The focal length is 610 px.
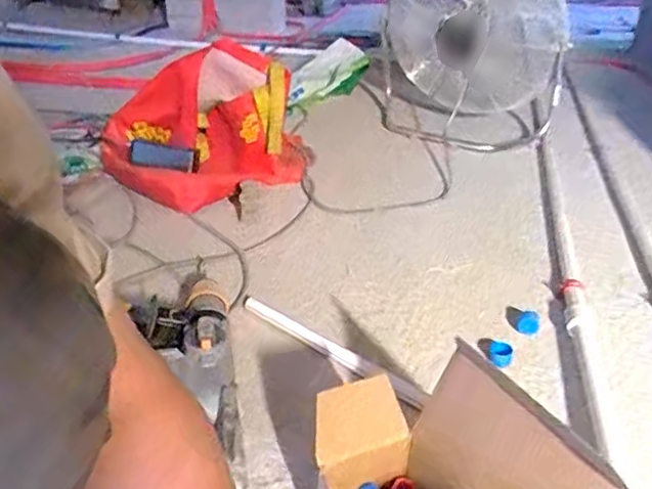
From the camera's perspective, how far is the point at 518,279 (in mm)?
965

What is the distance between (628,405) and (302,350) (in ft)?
1.306

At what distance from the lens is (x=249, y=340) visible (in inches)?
31.67

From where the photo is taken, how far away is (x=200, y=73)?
1152 mm

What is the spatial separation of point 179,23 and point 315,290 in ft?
6.827

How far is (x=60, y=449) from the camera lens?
0.155 meters

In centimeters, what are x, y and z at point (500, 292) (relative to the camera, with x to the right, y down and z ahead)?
(27.9, 7.6, 97.6)

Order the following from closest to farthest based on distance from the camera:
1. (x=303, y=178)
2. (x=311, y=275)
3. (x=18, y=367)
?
(x=18, y=367) → (x=311, y=275) → (x=303, y=178)

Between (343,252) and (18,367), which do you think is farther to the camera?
(343,252)

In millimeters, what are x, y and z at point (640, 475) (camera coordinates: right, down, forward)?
(334, 245, 647)

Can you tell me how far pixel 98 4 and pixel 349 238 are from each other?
2.061 meters

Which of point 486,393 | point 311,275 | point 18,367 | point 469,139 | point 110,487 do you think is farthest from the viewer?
point 469,139

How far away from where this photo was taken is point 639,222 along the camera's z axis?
119.4 cm

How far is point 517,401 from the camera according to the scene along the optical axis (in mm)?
469

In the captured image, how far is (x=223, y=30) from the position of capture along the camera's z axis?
2.351 m

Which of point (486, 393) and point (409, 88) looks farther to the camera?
point (409, 88)

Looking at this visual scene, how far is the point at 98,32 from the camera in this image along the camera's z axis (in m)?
2.505

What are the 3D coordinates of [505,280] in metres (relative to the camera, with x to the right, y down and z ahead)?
(0.289, 0.059, 0.982)

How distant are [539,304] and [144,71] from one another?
1.985 m

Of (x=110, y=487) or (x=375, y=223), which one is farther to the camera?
(x=375, y=223)

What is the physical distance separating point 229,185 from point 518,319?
0.576 meters

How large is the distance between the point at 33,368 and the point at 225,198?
100.7cm

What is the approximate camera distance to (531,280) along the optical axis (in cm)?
95.0
